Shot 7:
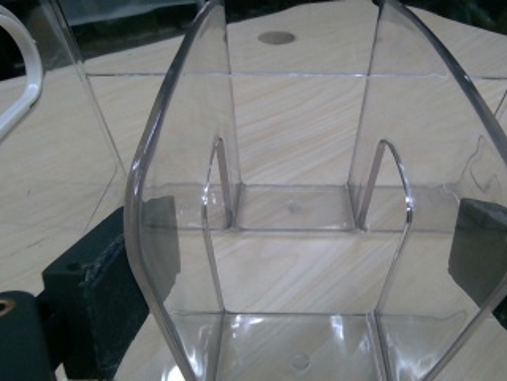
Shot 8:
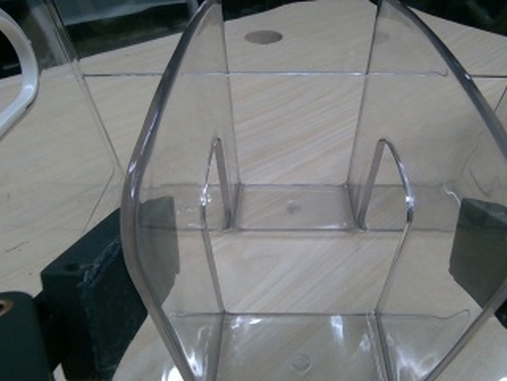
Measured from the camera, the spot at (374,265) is 19.6 cm away.
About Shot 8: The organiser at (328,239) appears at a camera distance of 21.3 cm.
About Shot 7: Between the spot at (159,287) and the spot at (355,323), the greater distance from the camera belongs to the spot at (355,323).
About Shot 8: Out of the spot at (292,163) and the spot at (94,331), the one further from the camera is the spot at (292,163).
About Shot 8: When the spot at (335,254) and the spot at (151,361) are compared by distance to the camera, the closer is the spot at (151,361).
